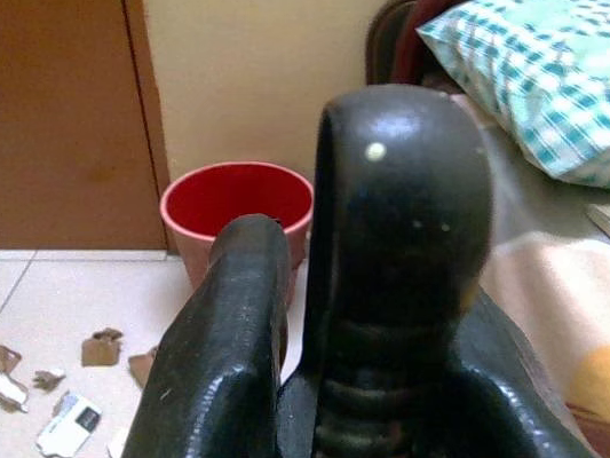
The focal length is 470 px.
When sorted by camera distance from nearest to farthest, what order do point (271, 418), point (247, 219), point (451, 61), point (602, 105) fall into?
point (271, 418)
point (247, 219)
point (602, 105)
point (451, 61)

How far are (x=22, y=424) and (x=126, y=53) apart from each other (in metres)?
0.71

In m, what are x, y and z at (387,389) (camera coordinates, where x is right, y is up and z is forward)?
(0.011, -0.021, 0.063)

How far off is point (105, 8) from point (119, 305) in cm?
62.9

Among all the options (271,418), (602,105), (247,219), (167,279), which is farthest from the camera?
(167,279)

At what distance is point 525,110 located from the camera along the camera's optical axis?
470 millimetres

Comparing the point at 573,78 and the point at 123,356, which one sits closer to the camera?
the point at 573,78

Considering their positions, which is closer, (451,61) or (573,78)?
(573,78)

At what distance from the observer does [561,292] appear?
41.1cm

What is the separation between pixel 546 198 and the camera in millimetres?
476

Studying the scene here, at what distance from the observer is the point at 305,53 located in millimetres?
883

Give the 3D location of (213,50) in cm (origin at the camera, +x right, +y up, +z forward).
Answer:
(-17.4, 33.9, 87.7)

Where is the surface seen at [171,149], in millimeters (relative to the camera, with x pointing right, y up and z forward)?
(-289, 173, 1005)

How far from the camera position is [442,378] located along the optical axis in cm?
6.4

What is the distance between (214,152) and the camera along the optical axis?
3.326 ft

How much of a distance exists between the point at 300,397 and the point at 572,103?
45.5 cm

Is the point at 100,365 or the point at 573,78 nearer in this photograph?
the point at 573,78

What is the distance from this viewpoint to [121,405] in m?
0.90

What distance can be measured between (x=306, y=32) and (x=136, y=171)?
48.2cm

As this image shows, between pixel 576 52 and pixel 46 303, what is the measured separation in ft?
3.63

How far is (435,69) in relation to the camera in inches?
29.46

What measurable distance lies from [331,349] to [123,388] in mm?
975

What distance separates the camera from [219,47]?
874 millimetres
